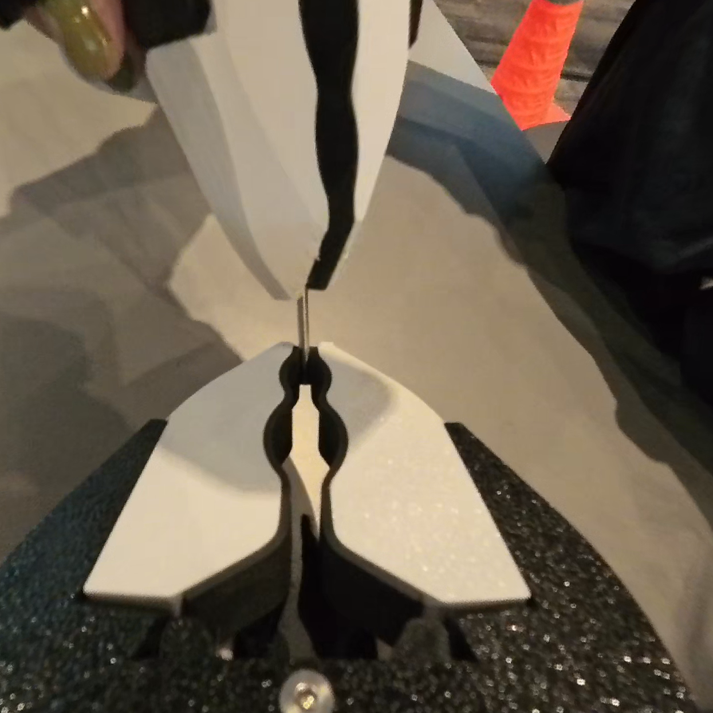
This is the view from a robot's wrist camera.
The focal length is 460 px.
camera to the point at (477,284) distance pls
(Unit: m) around 0.253 meters
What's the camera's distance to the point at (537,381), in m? around 0.226 meters
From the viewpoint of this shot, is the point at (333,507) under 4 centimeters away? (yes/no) no
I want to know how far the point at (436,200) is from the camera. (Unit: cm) around 28.5 centimeters
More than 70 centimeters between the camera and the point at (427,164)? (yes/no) no
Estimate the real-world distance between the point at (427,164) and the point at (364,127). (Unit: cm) around 21.8 centimeters
